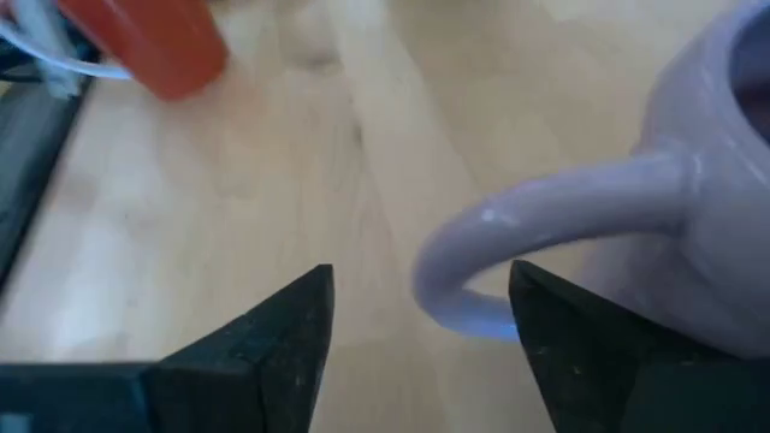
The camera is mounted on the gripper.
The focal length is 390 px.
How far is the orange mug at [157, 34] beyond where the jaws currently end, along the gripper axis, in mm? Something like 200 millimeters.
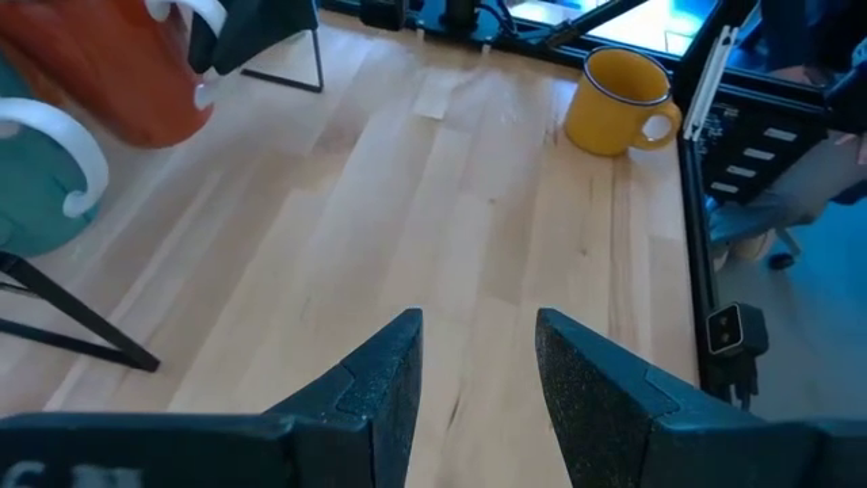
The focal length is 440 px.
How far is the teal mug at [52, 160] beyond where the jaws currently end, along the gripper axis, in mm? Something like 149 millimeters.
